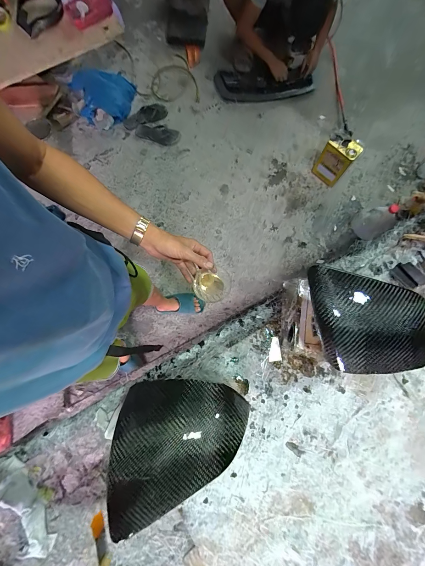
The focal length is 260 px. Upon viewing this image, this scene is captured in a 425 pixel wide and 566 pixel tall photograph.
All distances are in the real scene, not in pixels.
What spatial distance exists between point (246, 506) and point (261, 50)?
2043 millimetres

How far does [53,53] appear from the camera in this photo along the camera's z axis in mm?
1206

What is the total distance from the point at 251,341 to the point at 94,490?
464mm

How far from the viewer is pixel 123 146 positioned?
1540 millimetres

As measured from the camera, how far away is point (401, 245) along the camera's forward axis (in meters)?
0.670

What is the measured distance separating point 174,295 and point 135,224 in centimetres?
92.2

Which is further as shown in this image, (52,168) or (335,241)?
(335,241)

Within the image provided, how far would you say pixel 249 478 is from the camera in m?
0.560

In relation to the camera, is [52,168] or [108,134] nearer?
[52,168]

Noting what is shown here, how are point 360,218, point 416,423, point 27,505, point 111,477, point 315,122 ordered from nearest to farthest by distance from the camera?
point 111,477
point 27,505
point 416,423
point 360,218
point 315,122

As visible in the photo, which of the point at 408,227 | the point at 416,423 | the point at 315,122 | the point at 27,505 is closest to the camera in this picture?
the point at 27,505

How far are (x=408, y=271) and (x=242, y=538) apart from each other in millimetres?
697

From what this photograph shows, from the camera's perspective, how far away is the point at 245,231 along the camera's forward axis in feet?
4.682

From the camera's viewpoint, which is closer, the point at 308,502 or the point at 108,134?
the point at 308,502

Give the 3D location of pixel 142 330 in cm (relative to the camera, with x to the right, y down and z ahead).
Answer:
(-36.8, 24.9, 135.1)

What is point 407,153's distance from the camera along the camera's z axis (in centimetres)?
148.0

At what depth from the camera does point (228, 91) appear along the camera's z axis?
5.301ft

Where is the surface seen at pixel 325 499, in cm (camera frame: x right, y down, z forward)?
(24.2, 46.5, 55.3)

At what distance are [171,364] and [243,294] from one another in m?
0.822

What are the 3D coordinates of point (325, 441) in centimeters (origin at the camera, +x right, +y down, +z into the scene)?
(25.5, 36.0, 58.3)

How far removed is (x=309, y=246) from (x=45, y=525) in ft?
4.675

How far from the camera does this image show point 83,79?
1.490 m

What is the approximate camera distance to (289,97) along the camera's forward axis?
4.986 feet
